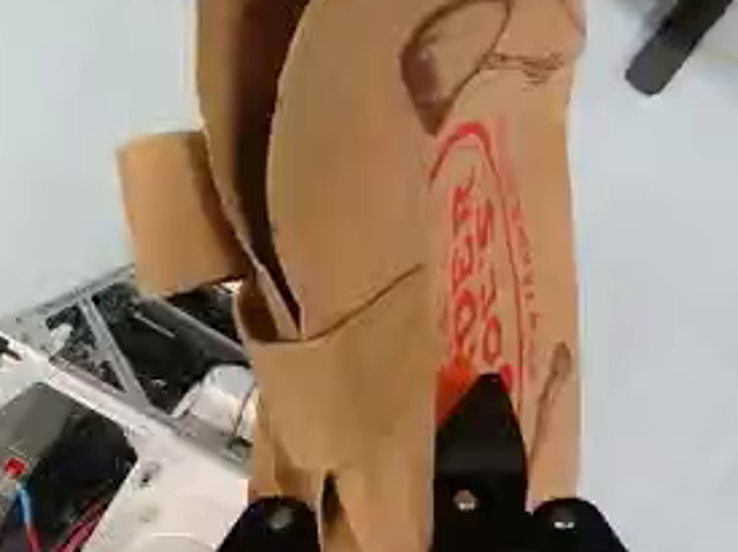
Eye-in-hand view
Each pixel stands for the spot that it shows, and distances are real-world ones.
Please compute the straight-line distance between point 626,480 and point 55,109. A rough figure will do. roughly 1225 mm
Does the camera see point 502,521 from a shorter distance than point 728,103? Yes.
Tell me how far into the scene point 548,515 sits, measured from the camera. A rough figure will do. 128 mm or so.
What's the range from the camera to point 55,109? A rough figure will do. 1114 mm from the camera.
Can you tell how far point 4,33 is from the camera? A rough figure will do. About 1090 mm from the camera.
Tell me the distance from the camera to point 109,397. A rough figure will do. Point 109,397 sits about 578 mm away.
